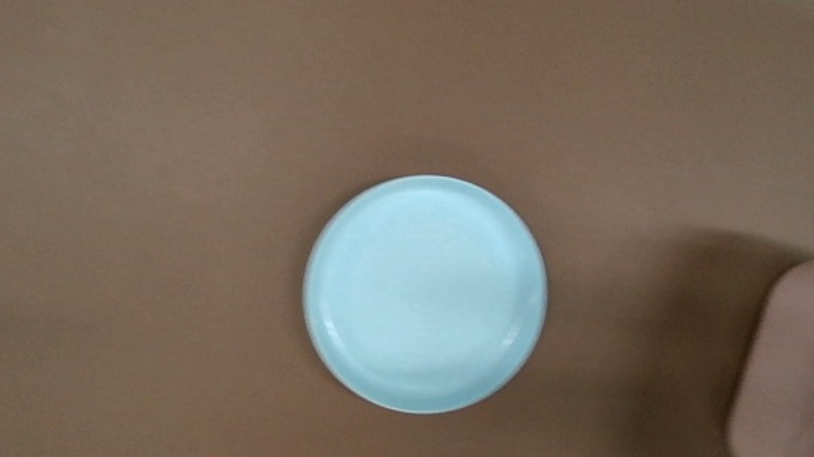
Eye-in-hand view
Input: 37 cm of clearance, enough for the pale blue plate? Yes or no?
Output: Yes.
